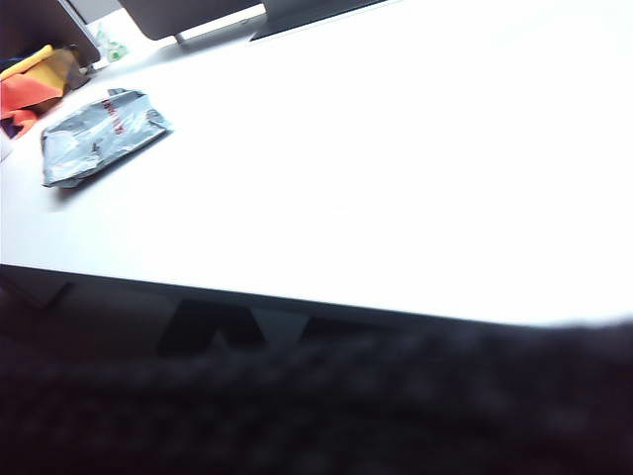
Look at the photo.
Comparing how far pixel [194, 274] and the silver packet near [98, 134] are from the camera, the nearer is pixel [194, 274].
Of pixel [167, 19] and pixel [459, 91], the shallower in depth is pixel [459, 91].
In this image, the depth of the white tabletop near [396, 148] is roughly 46.1 cm.
From the lens, pixel [108, 127] is about 79.4 cm away.
From where the picture was taken, pixel [477, 176] is about 38.5 cm away.
The estimated depth of pixel [511, 195] from the camera is 35.5 cm.
